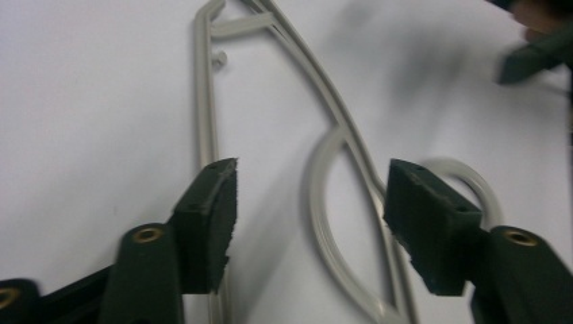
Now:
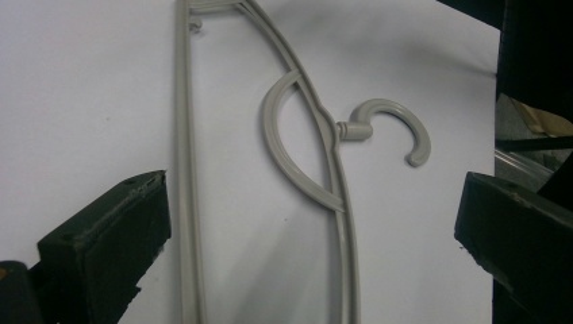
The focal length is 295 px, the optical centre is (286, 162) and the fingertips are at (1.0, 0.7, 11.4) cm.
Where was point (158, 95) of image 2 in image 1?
[178, 167]
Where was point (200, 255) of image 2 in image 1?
out of view
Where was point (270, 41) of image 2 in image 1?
[311, 80]
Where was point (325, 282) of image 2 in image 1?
out of view
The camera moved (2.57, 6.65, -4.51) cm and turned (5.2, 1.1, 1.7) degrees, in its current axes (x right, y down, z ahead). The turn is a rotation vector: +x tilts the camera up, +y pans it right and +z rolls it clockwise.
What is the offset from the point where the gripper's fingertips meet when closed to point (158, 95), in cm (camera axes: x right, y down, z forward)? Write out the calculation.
Same point in image 1: (178, 167)
Lens distortion: small
Corrected for the turn = (178, 167) rotated by (-5.2, -1.1, -1.7) degrees = (171, 197)
Shift in y = 197 - 95 = 102 px
Pixels from centre = 197 - 162 = 35 px
Depth = (focal length * move down - pixels from centre * move ahead) / shift = (295 * 6.65 - 35 * (-4.51)) / 102 = (1961.75 - (-157.85)) / 102 = 2119.6 / 102 = 20.8 cm
Right of the camera = (x - centre x) * depth / focal length = (158 - 286) * 20.8 / 295 = -9.0 cm
Down from the camera = (y - centre y) * depth / focal length = (95 - 162) * 20.8 / 295 = -4.7 cm
Offset = (right, down, depth) - fingertips = (-9.0, -4.7, 20.8) - (1.0, 0.7, 11.4) = (-10.0, -5.4, 9.4) cm
Between the fingers? no
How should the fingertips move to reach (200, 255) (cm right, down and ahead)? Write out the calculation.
Same point in image 1: out of view, so can't triangulate
Estimated depth: about 15.0 cm
Right of the camera = (x - centre x) * depth / focal length = (200 - 286) * 15.0 / 295 = -4.4 cm
Down from the camera = (y - centre y) * depth / focal length = (255 - 162) * 15.0 / 295 = 4.7 cm
Offset = (right, down, depth) - fingertips = (-4.4, 4.7, 15.0) - (1.0, 0.7, 11.4) = (-5.4, 4.0, 3.6) cm
Between the fingers? no
